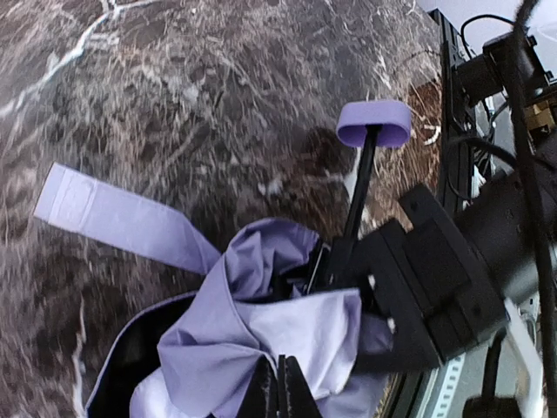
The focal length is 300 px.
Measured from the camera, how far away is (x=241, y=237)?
150 millimetres

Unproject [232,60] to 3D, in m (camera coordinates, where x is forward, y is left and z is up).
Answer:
(0.194, 0.028, 0.107)

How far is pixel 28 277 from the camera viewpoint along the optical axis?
116 millimetres

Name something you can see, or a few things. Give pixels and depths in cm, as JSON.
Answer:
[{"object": "strap", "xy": [114, 218], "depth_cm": 14.4}, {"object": "lavender knob", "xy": [373, 123], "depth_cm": 18.0}]

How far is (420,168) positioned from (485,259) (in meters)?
0.20

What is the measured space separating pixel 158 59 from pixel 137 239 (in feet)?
0.38

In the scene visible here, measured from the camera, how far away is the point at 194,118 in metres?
0.17

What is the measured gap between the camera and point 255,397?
0.220 feet

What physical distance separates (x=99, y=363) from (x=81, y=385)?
0.059 ft

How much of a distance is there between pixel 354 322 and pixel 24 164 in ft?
0.60

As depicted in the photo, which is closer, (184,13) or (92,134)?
(92,134)

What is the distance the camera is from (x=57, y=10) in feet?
0.45

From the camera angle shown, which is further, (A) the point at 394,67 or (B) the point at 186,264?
(A) the point at 394,67

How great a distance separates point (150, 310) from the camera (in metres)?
0.14

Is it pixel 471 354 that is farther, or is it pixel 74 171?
pixel 471 354

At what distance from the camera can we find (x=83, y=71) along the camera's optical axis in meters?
0.14

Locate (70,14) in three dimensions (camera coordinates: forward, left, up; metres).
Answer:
(0.142, 0.139, 0.135)

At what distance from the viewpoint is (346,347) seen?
0.362 feet
